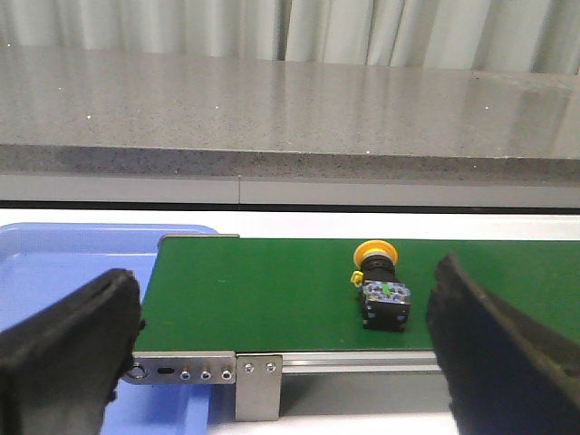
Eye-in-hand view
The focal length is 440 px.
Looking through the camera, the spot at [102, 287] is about 9.1 centimetres away.
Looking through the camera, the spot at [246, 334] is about 33.5 centimetres away.
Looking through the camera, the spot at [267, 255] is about 42.9 centimetres away.
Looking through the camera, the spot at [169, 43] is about 111.5 centimetres away.
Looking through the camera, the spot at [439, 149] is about 63.8 centimetres away.
